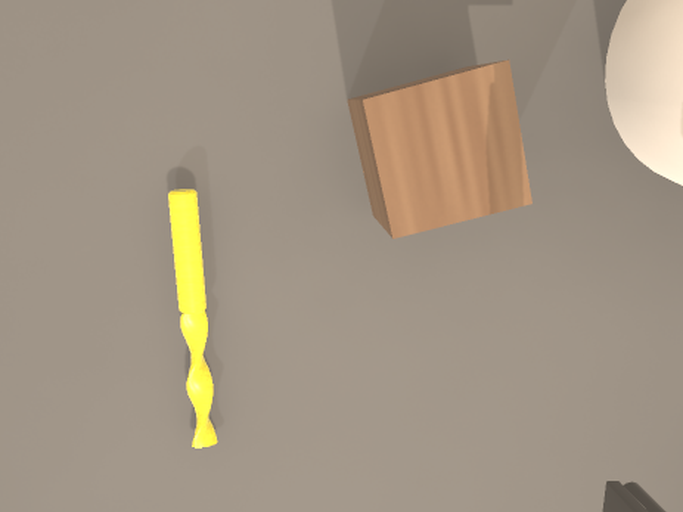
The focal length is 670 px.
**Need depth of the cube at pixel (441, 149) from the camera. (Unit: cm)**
13.6 cm.

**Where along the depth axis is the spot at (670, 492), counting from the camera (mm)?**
191 mm.

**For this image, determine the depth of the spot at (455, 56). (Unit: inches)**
6.3 in.

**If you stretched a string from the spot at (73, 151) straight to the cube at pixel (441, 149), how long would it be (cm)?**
8.5 cm.

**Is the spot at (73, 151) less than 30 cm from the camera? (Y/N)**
Y.

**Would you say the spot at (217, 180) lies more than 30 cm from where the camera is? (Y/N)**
N.

